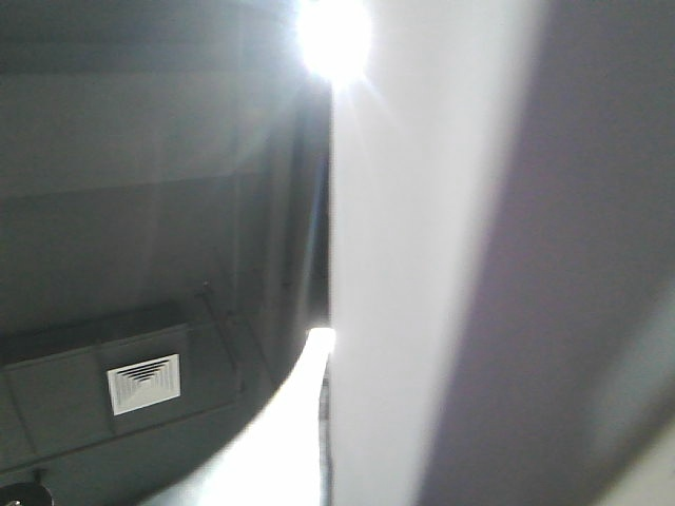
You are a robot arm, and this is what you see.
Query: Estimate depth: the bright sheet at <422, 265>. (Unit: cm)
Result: I'd say 5 centimetres.
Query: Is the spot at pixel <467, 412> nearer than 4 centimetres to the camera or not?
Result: No
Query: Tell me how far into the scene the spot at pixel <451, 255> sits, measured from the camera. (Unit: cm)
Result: About 5 centimetres.
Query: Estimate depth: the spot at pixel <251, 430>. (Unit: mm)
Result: About 92 millimetres from the camera.
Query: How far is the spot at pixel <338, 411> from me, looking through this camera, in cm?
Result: That's 8 centimetres.
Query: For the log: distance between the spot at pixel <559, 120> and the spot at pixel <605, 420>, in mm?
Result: I'd say 29 millimetres.
